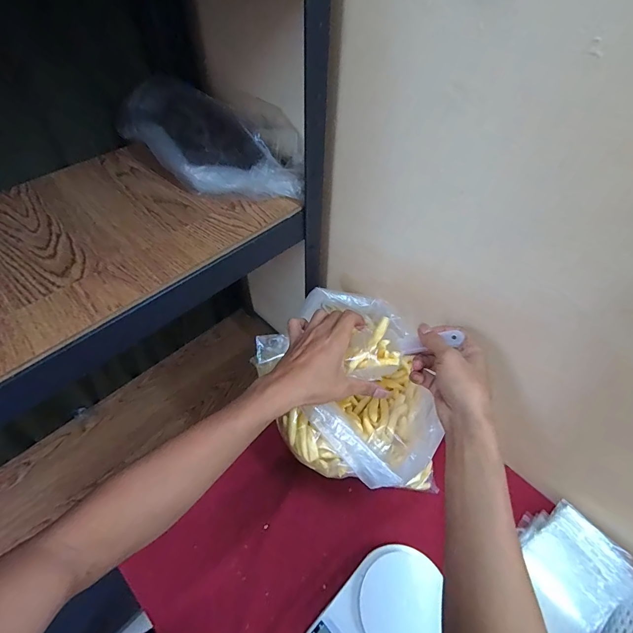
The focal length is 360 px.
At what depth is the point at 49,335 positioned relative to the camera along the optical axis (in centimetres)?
34.4

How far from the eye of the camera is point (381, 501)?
535mm

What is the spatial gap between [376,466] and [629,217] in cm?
33.0

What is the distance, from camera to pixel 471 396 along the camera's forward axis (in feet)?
1.12

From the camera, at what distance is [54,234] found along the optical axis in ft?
1.46

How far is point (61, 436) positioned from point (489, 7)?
98.3cm

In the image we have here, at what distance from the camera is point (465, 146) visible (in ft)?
1.13

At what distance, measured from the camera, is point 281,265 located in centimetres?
112.9

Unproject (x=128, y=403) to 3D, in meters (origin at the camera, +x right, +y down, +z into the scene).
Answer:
(-0.440, 0.203, 0.839)

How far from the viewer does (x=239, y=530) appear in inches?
20.15

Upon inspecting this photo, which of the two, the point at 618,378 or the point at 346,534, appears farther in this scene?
the point at 346,534

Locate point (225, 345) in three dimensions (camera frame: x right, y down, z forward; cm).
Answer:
(-23.8, 7.5, 93.6)

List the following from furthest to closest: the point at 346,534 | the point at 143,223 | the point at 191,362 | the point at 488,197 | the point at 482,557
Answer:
the point at 191,362 → the point at 346,534 → the point at 143,223 → the point at 488,197 → the point at 482,557

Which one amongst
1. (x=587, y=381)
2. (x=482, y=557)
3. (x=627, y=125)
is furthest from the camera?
(x=587, y=381)

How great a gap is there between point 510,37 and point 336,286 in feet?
1.31

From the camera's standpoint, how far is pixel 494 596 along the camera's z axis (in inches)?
10.75

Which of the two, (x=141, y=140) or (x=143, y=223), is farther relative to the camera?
(x=141, y=140)

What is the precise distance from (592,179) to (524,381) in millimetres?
256

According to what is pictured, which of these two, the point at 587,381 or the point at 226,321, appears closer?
the point at 587,381

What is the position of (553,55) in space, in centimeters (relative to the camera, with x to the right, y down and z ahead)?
(17.2, -19.0, 26.1)

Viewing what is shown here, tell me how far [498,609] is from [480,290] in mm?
301

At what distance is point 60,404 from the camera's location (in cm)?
76.9

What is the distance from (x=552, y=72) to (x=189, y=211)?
0.41 metres
